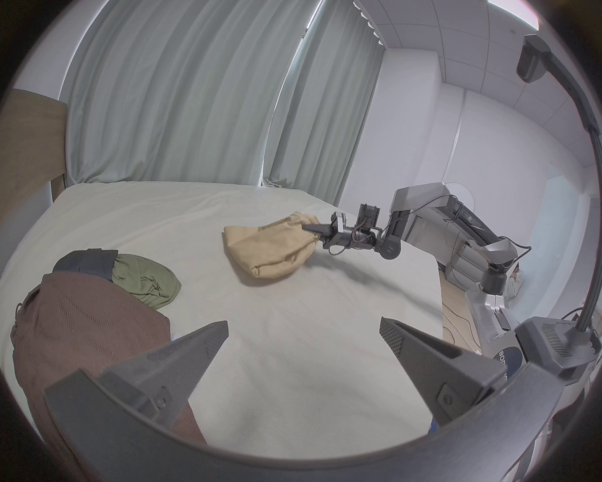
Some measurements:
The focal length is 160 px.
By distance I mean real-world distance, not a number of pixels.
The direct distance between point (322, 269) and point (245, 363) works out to 0.321 m.
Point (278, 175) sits 1.459 m from the camera.
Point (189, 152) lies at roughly 0.862 m from the camera.
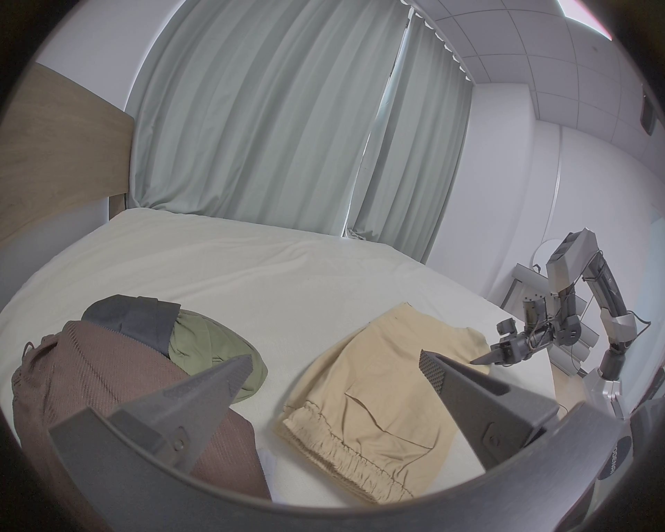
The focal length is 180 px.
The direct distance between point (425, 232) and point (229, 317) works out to 2.134 m.
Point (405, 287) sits 0.681 m from the camera.
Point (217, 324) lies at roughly 0.227 m from the camera.
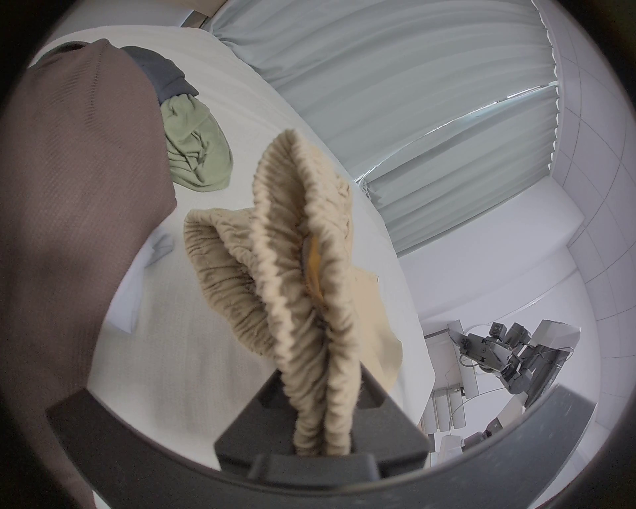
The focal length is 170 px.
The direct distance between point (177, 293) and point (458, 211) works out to 2.272 m.
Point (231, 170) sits 0.183 m from the camera.
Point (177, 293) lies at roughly 0.109 m from the camera.
